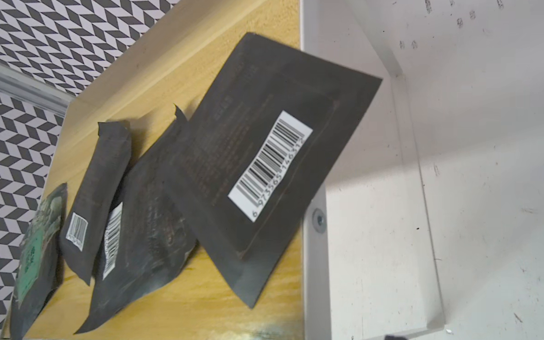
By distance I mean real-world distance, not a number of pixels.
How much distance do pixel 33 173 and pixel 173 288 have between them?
763mm

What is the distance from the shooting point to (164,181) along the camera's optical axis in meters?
0.151

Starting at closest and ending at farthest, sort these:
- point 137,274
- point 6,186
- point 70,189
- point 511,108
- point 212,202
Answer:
point 212,202, point 137,274, point 511,108, point 70,189, point 6,186

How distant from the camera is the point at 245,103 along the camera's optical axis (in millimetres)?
129

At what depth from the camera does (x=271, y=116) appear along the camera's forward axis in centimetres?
11.7

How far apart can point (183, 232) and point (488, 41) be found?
262mm

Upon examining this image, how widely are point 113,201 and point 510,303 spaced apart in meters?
0.244

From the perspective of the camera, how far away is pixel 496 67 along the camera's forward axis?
0.221 meters

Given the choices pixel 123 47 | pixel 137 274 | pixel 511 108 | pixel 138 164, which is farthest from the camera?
pixel 123 47

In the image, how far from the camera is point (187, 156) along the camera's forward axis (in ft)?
0.471

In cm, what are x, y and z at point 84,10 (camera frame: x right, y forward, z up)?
(-29.7, 53.3, 23.9)

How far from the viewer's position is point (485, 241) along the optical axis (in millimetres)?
192

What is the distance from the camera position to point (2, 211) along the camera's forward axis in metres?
0.683

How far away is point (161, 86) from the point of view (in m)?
0.197

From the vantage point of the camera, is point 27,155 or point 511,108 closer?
point 511,108

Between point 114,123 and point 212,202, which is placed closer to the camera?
point 212,202

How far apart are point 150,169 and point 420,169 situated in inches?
7.65

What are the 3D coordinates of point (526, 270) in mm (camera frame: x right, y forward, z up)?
(157, 173, -57)

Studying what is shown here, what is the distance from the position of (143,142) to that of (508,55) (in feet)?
0.869

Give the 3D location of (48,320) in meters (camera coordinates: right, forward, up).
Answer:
(-0.135, 0.201, -0.086)

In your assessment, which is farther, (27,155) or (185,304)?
(27,155)

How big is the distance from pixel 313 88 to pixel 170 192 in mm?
77

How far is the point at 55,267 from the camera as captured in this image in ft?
0.713
